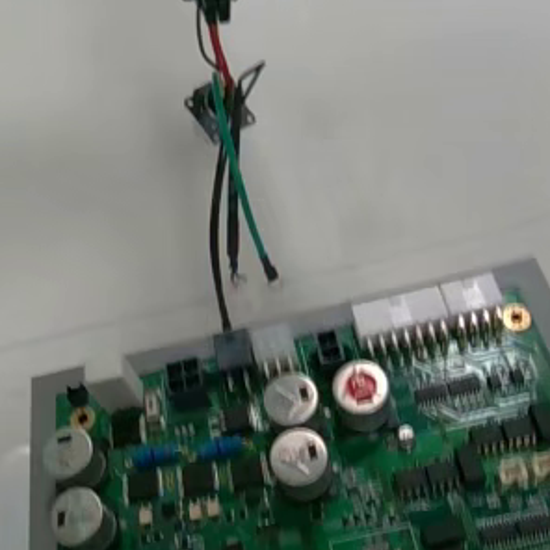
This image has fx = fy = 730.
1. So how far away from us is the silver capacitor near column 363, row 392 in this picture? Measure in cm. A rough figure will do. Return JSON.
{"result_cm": 23}
